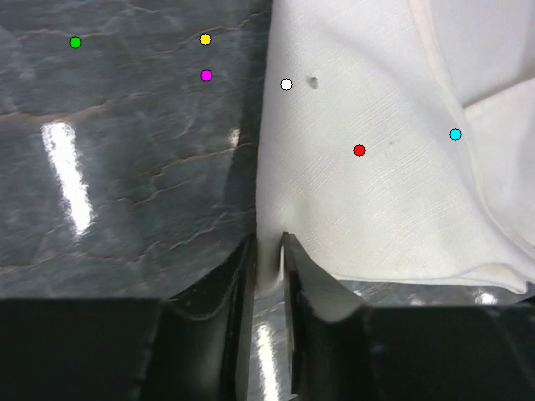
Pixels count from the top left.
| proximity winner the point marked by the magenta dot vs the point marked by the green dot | The point marked by the green dot |
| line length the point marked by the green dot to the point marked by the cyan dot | 7.6 in |
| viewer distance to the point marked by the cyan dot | 7.4 in |
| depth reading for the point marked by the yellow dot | 5.4 in |
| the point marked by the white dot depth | 6.0 in |
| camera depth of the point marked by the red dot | 6.7 in |
